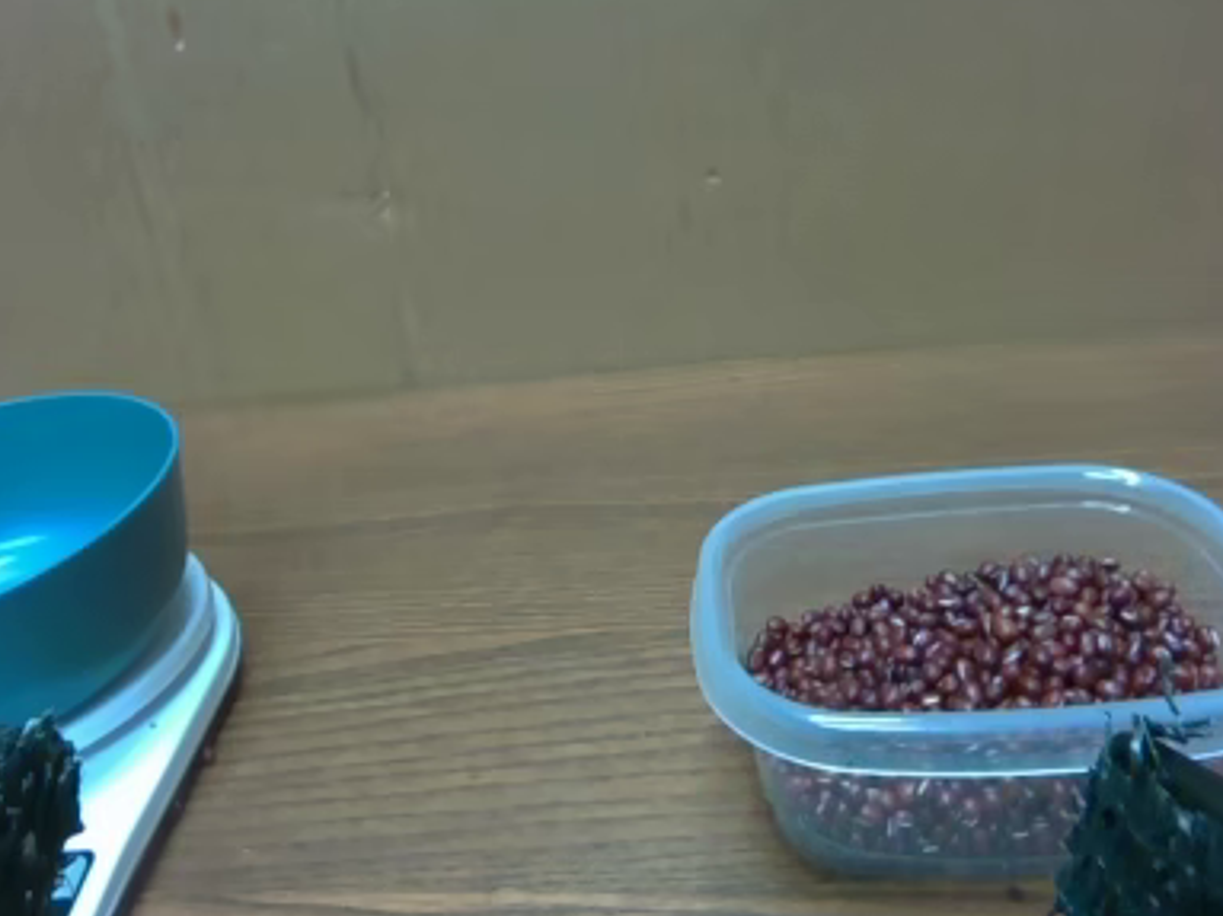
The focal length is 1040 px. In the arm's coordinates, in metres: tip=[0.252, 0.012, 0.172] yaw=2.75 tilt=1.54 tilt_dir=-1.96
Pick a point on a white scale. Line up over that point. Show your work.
White scale: at (135, 732)
Spot straight below the gripper: below the image
Gap right in the image ≈ -0.176 m
Gap up in the image ≈ 0.196 m
Image right, in the arm's axes = (cos(yaw), sin(yaw)) = (cos(2.75), sin(2.75)) = (-0.924, 0.382)
Image up, in the arm's axes = (-sin(yaw), cos(yaw)) = (-0.382, -0.924)
Move = gap right × image right + gap up × image up = -0.176 × (-0.924, 0.382) + 0.196 × (-0.382, -0.924) = (0.088, -0.248) m
Target = tip + move = (0.252, 0.012) + (0.088, -0.248) = (0.340, -0.236) m
Length of the move = √(0.088² + (-0.248)²) = 0.263 m
Lined up to begin with (within 0.02 m)? 0.263 ≥ 0.02, so no
